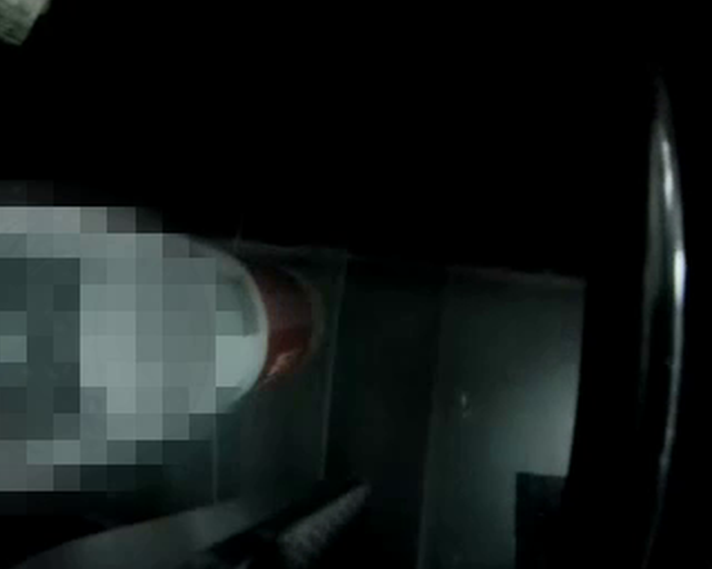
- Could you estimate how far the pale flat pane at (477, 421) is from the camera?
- 23.8 cm
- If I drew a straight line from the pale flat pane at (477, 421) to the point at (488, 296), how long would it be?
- 10.1 cm
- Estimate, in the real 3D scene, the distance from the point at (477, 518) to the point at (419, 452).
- 7.6 cm
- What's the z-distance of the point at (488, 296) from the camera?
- 25.3 cm
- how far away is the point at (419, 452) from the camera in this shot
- 24.4 cm
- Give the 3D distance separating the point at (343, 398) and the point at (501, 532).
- 17.4 cm
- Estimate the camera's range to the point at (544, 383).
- 23.1 cm
